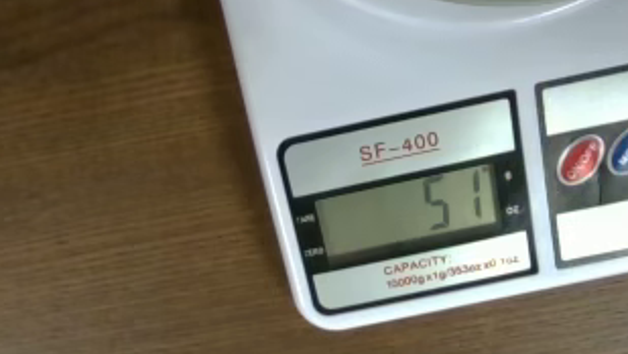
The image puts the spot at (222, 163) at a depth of 21.2 cm.
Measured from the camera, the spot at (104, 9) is 20.8 cm away.
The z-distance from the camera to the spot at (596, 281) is 21.0 cm.
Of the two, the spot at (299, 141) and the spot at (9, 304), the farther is the spot at (9, 304).
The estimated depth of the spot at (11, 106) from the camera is 21.3 cm.
